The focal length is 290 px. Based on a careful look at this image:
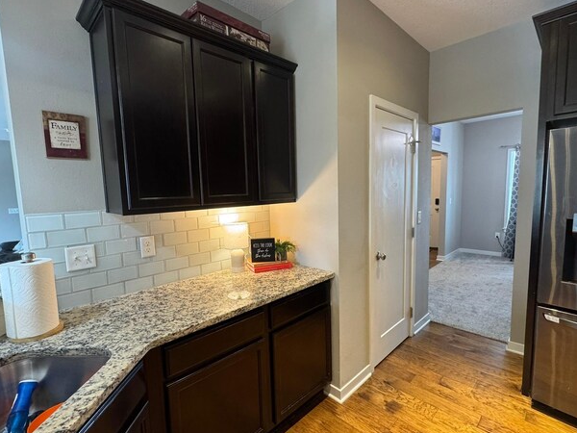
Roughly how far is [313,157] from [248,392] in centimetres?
148

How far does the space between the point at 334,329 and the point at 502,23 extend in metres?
2.79

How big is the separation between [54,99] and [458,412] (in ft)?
9.75

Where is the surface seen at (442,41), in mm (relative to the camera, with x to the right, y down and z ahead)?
(1413, -1597, 2642)

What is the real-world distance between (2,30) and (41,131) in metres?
0.44

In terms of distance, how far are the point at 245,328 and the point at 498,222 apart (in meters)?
6.28

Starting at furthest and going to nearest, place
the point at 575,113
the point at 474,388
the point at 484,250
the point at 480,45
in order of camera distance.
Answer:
the point at 484,250 → the point at 480,45 → the point at 474,388 → the point at 575,113

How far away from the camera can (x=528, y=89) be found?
234 centimetres

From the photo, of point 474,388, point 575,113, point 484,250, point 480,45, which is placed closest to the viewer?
point 575,113

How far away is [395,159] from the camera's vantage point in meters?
2.42

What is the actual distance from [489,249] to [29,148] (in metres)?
7.21

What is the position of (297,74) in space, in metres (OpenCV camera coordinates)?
(0.06, -1.00, 2.04)

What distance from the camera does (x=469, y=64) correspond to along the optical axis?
2.62 meters

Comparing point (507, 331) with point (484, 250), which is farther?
point (484, 250)

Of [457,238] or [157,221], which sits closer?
[157,221]

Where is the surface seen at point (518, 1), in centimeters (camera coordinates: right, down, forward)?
(166, -154, 208)

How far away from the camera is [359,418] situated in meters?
1.85

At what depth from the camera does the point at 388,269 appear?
2.41 m

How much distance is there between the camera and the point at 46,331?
1168mm

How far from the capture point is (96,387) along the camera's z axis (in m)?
0.85

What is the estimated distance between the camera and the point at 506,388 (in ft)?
6.79

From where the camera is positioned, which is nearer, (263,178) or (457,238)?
(263,178)

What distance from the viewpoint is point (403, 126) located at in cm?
249
